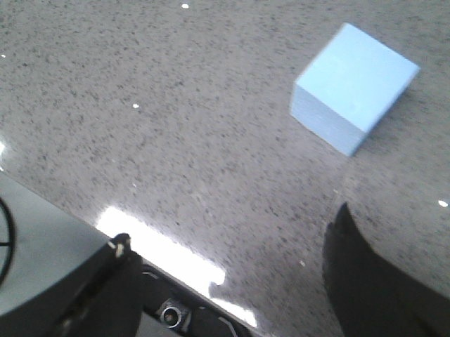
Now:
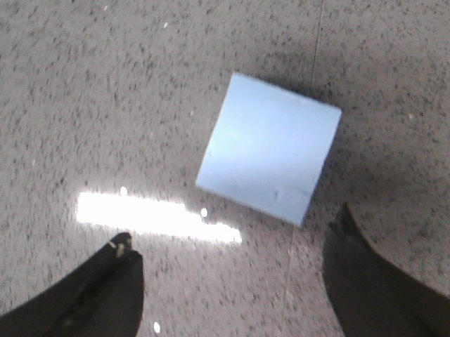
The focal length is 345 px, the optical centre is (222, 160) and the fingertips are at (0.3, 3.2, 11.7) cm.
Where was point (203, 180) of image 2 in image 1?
[303, 83]
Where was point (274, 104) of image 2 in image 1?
[370, 49]
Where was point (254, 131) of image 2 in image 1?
[351, 62]
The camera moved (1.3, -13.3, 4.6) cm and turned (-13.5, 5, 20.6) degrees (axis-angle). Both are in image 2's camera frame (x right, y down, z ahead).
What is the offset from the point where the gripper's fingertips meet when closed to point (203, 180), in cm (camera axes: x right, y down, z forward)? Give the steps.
In image 1: (303, 83)
Lens distortion: small
Without the rotation = (303, 83) rotated by (13.5, -5, -20.6) degrees = (228, -26)
Parallax in y = -26 − 180 = -206 px
Pixels from centre = -26 − 160 = -186 px
Depth = (focal length × move down − pixels from centre × move ahead) ÷ parallax = (345 × (-13.3) − (-186) × 4.6) ÷ (-206) = (-4588.5 − (-855.6)) ÷ (-206) = -3732.9 ÷ (-206) = 18.1 cm
Right of the camera = (x − centre x) × depth ÷ focal length = (203 − 222) × 18.1 ÷ 345 = -1.0 cm
Down from the camera = (y − centre y) × depth ÷ focal length = (180 − 160) × 18.1 ÷ 345 = 1.0 cm
Offset = (right, down, depth) − fingertips = (-1.0, 1.0, 18.1) − (0.3, 3.2, 11.7) = (-1.3, -2.2, 6.4) cm
Between the fingers? no
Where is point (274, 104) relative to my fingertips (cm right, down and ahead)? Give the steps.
In image 1: (370, 49)
Lens distortion: small
Without the rotation = (370, 49) rotated by (13.5, -5, -20.6) degrees = (285, -90)
Parallax in y = -90 − 104 = -194 px
Pixels from centre = -90 − 160 = -250 px
Depth = (focal length × move down − pixels from centre × move ahead) ÷ parallax = (345 × (-13.3) − (-250) × 4.6) ÷ (-194) = (-4588.5 − (-1150)) ÷ (-194) = -3438.5 ÷ (-194) = 17.7 cm
Right of the camera = (x − centre x) × depth ÷ focal length = (274 − 222) × 17.7 ÷ 345 = 2.7 cm
Down from the camera = (y − centre y) × depth ÷ focal length = (104 − 160) × 17.7 ÷ 345 = -2.9 cm
Offset = (right, down, depth) − fingertips = (2.7, -2.9, 17.7) − (0.3, 3.2, 11.7) = (2.4, -6.1, 6.0) cm
Between the fingers? no
